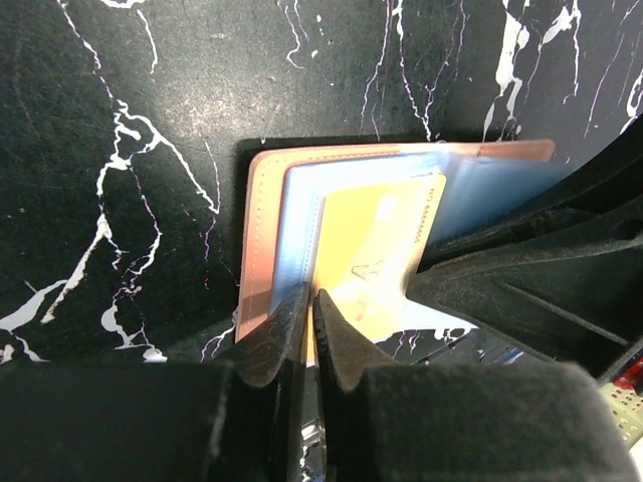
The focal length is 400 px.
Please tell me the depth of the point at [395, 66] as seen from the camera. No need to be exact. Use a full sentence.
The depth of the point at [395, 66] is 13cm.
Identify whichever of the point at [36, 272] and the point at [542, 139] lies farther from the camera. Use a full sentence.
Given the point at [36, 272] and the point at [542, 139], the farther one from the lens is the point at [542, 139].
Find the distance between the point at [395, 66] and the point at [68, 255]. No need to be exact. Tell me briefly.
Straight-line distance, the point at [395, 66] to the point at [68, 255]: 12cm.
